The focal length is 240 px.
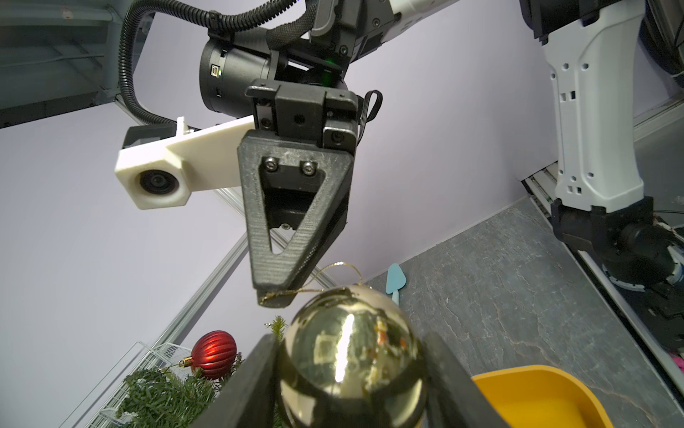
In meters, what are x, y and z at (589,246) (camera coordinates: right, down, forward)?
(0.286, 0.039, 0.282)

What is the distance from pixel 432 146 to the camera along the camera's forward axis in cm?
60.9

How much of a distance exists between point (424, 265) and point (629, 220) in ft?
1.448

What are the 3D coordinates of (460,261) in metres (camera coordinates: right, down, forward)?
(0.279, 0.114, 0.584)

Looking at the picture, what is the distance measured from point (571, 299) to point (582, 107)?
28.2cm

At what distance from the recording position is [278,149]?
0.134m

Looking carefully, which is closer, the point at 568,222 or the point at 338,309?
the point at 338,309

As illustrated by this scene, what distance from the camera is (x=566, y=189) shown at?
0.284m

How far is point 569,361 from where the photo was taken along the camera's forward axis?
32.4 centimetres

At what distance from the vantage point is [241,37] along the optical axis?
0.181m

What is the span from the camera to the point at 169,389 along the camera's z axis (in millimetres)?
289

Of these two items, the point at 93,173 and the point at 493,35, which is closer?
the point at 493,35

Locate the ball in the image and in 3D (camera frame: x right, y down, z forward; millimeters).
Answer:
(351, 355), at (2, 40, 70)

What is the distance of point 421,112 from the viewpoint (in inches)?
22.83

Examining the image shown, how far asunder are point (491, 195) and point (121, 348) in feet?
3.023

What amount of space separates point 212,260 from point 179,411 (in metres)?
0.492

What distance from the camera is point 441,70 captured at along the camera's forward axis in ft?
1.753

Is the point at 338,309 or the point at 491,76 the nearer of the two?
the point at 338,309
